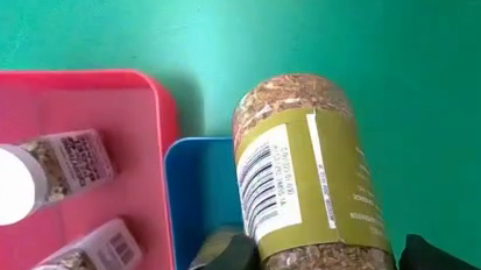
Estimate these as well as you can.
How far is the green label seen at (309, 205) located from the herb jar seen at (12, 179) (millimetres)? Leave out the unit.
189
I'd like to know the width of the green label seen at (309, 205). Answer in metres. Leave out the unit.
0.039
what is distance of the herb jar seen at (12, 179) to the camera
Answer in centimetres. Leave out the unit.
20.2
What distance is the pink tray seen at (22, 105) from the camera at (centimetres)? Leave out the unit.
27.1
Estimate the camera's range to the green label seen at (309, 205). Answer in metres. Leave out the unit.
0.095
